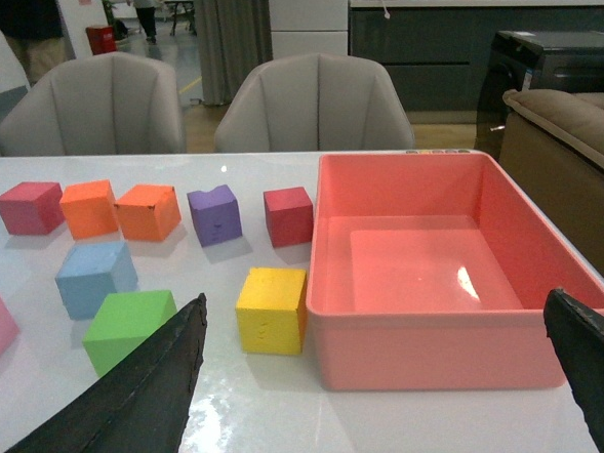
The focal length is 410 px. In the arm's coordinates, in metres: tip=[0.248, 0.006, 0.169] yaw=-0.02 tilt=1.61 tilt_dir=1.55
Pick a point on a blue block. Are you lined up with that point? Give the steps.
Blue block: at (95, 278)
Spot straight below the gripper: below the picture
Error right in the picture ≈ -0.258 m
Error up in the picture ≈ 0.268 m
Picture right, in the arm's axes = (cos(yaw), sin(yaw)) = (cos(-0.02), sin(-0.02)) = (1.000, -0.020)
Picture up, in the arm's axes = (-sin(yaw), cos(yaw)) = (0.020, 1.000)
Move = error right × picture right + error up × picture up = -0.258 × (1.000, -0.020) + 0.268 × (0.020, 1.000) = (-0.253, 0.273) m
Goal = tip + move = (0.248, 0.006) + (-0.253, 0.273) = (-0.005, 0.279) m
Length of the move = √((-0.253)² + 0.273²) = 0.372 m
Lined up (within 0.02 m)? 0.372 ≥ 0.02, so no
